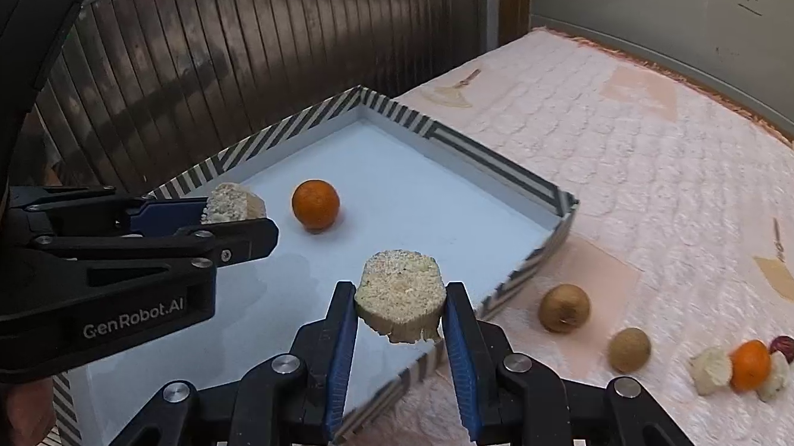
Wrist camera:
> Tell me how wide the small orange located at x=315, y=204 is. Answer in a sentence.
The physical width of the small orange located at x=315, y=204 comes out to 0.032 metres.
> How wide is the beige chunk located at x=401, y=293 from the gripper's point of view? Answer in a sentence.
From the image, the width of the beige chunk located at x=401, y=293 is estimated at 0.028 metres.
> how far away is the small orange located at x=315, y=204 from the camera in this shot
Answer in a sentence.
Looking through the camera, the small orange located at x=315, y=204 is about 0.233 metres away.
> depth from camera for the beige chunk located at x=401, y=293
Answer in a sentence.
Relative to the camera, the beige chunk located at x=401, y=293 sits at a depth of 0.112 metres.
